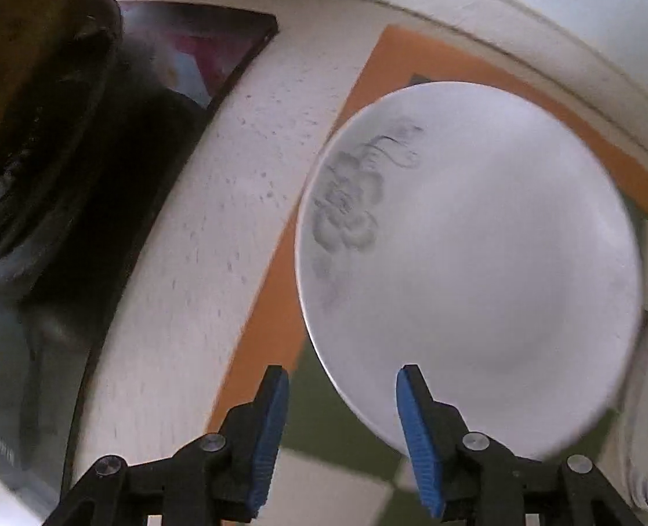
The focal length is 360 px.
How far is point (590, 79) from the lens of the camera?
8.68 inches

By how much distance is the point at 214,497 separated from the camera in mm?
62

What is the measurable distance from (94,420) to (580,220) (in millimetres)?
358

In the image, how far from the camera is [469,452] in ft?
0.22

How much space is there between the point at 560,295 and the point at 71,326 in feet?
1.08

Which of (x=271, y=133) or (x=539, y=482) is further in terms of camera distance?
(x=271, y=133)

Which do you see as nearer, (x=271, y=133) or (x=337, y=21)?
(x=271, y=133)

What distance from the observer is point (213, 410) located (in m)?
0.19

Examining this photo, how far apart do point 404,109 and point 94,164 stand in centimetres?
20.7

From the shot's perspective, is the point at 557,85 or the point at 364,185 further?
the point at 557,85

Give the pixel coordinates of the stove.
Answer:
(7, 213)

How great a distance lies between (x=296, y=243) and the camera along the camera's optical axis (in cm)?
17.6

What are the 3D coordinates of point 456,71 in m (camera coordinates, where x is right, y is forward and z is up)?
(0.102, 0.238, 0.152)

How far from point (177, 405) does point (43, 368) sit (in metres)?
0.11

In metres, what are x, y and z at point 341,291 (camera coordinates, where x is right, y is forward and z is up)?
(0.010, 0.190, -0.015)

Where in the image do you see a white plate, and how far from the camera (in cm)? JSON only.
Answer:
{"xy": [471, 259], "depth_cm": 21.1}

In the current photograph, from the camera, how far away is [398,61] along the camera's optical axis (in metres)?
0.24

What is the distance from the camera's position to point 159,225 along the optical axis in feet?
0.69

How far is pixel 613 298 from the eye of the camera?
0.17 metres
